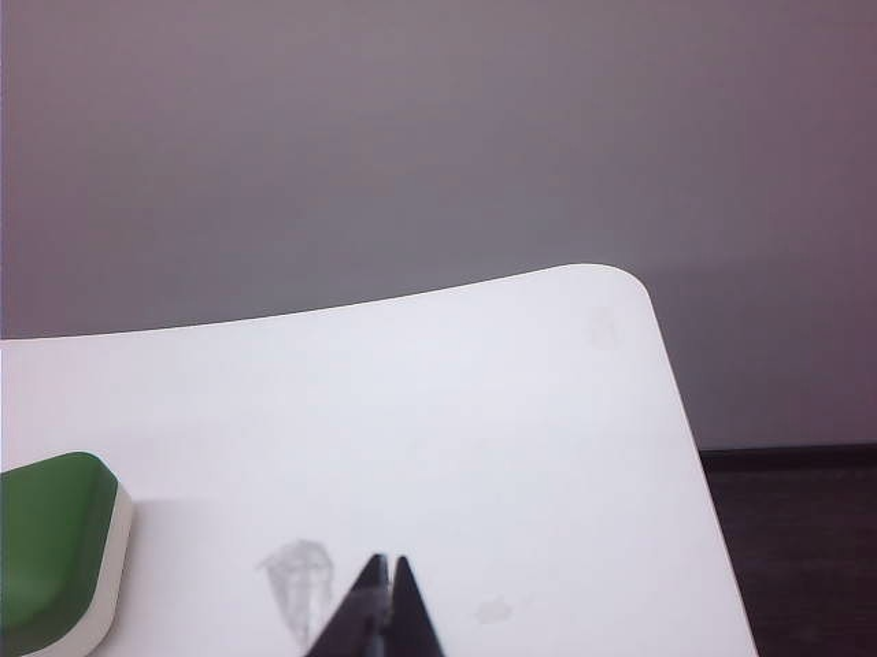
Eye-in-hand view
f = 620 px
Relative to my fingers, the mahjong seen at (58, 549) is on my left.
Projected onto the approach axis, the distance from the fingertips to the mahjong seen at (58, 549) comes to 125 mm.
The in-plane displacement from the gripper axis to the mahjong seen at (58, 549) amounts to 172 mm left and 155 mm down.
